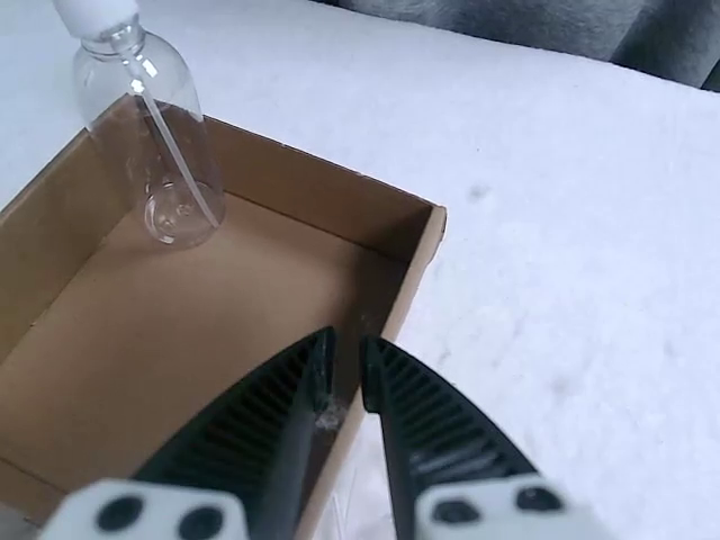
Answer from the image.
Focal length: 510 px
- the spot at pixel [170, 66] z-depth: 0.205 m
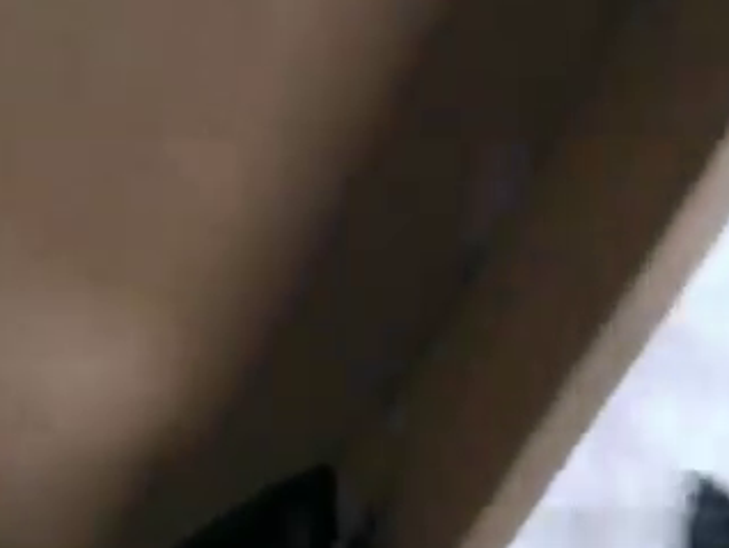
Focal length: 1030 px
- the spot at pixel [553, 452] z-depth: 0.096 m
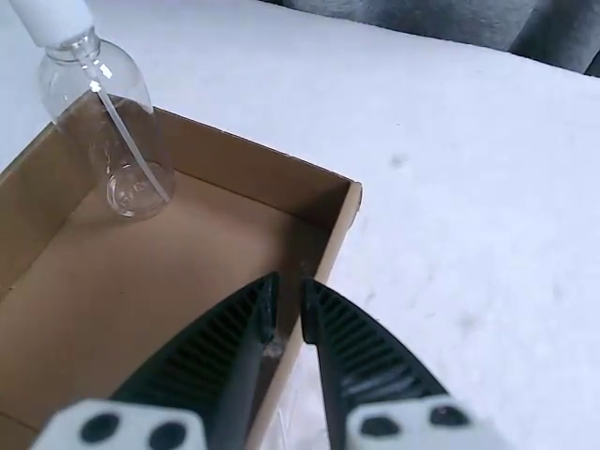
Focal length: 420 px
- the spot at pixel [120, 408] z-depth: 0.078 m
